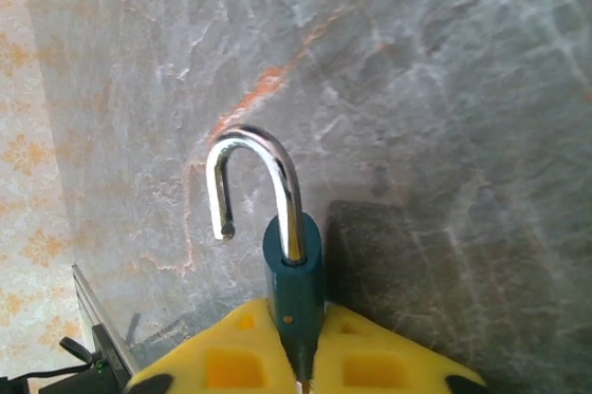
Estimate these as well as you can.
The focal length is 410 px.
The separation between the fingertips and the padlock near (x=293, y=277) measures 0.026 metres.
